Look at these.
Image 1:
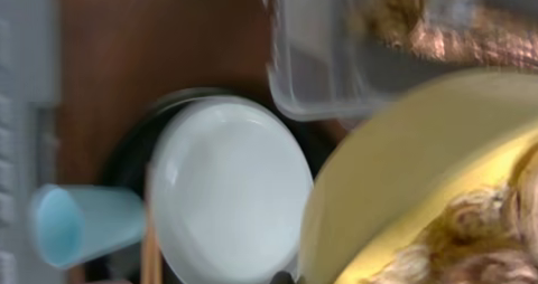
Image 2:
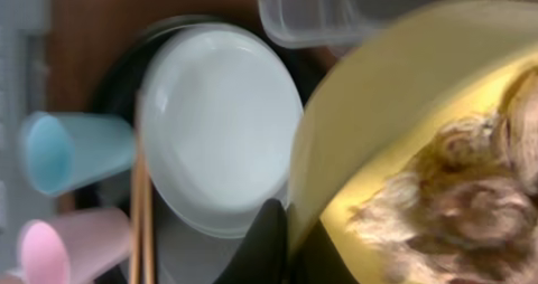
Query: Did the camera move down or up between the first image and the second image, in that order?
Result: down
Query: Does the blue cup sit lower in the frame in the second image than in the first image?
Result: no
